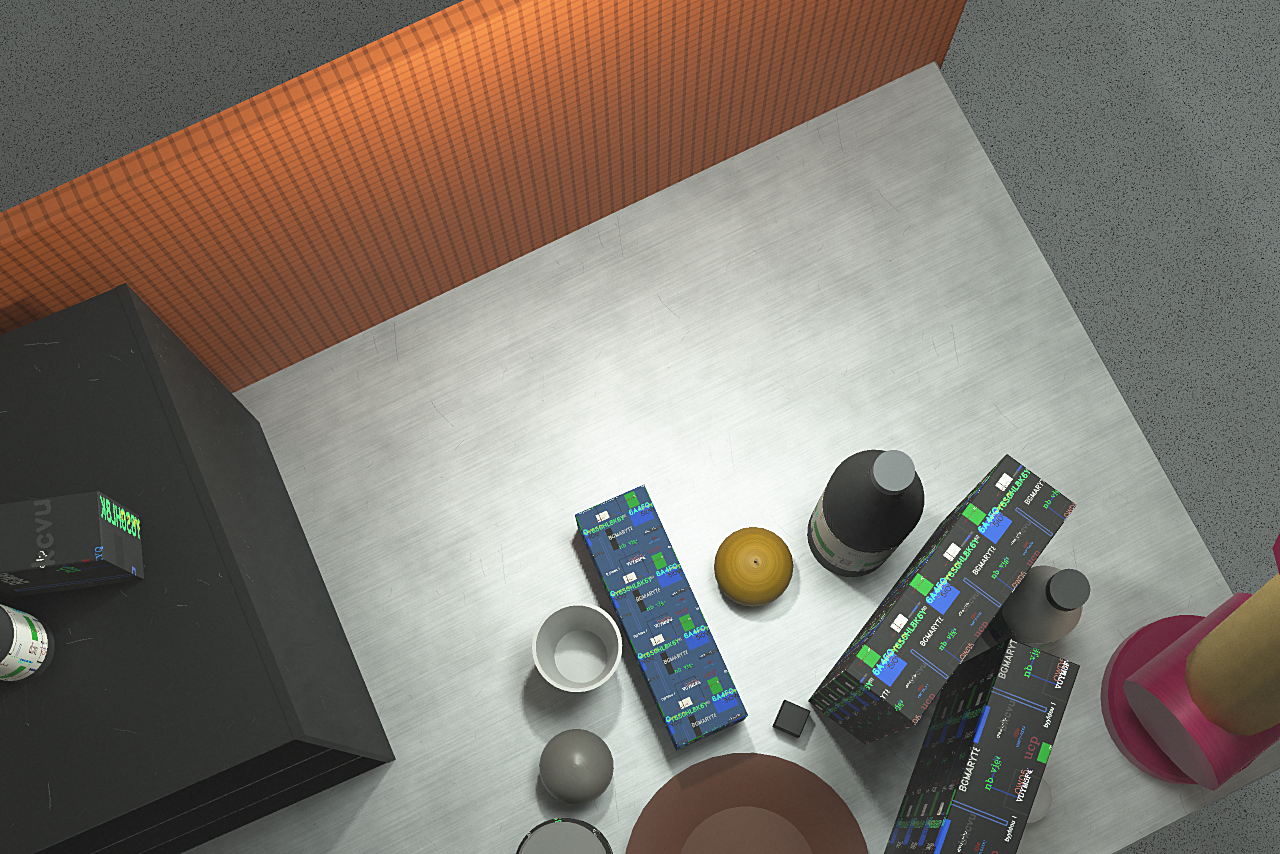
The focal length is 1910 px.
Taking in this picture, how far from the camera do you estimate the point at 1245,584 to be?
2343 mm

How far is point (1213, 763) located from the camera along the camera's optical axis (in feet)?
4.76

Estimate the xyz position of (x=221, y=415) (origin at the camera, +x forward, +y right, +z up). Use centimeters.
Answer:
(145.0, -31.8, 0.9)

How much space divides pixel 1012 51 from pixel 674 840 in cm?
130.0

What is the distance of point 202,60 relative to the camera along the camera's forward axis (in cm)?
249.0

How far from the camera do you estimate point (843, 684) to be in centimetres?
138.7

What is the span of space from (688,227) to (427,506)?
1.124 feet

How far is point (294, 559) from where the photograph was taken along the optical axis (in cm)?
151.8

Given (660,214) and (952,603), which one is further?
(660,214)

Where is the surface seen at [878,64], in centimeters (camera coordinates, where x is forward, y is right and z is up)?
(168.4, 21.0, 32.0)

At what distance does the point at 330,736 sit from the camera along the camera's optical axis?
51.19 inches

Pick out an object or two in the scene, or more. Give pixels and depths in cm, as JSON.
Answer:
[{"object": "bottle", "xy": [1040, 608], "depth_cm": 146.6}, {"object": "ball", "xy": [576, 766], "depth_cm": 156.1}]

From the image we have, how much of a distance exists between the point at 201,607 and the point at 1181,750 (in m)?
0.77

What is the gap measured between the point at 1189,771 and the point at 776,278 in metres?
0.55

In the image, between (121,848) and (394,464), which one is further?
(394,464)

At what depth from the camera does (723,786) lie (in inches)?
63.31

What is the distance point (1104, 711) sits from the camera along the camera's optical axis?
63.66 inches

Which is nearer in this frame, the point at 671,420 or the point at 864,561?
the point at 864,561
